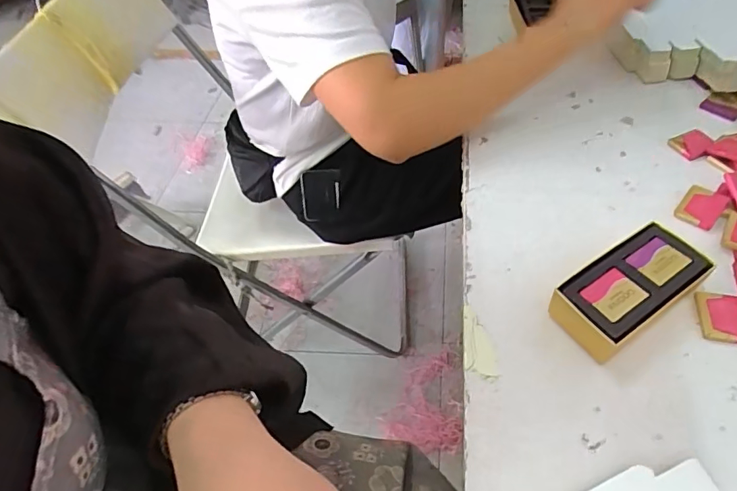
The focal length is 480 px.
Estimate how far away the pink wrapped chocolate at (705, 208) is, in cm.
42.5
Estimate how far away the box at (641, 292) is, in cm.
35.8
